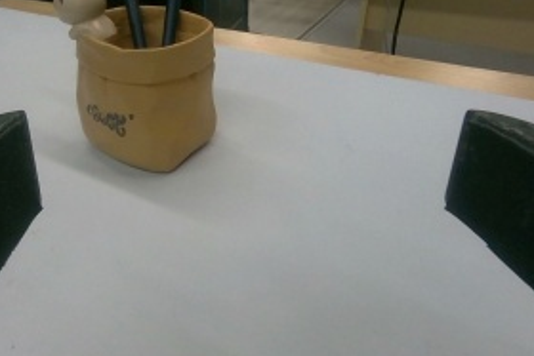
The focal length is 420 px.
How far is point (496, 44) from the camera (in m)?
1.311
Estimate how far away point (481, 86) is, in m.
0.363
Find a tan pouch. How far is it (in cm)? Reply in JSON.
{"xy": [143, 88], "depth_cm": 21.1}
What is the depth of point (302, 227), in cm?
20.3
